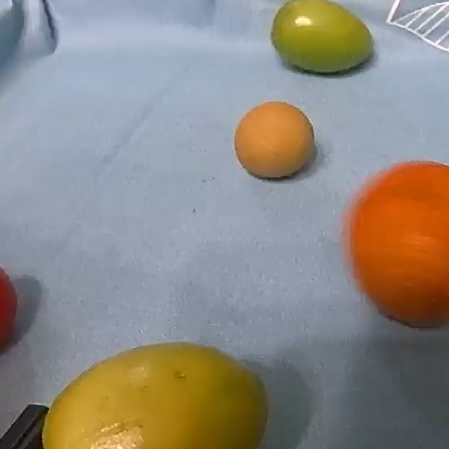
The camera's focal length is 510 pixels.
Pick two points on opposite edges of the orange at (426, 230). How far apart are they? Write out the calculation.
Physical size: about 4.2 cm
Endpoints: (426, 162), (426, 325)
Size in the image = 325 - 162 = 163 px
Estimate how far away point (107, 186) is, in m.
0.165
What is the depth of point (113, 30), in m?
0.228
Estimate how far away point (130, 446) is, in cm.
8.1
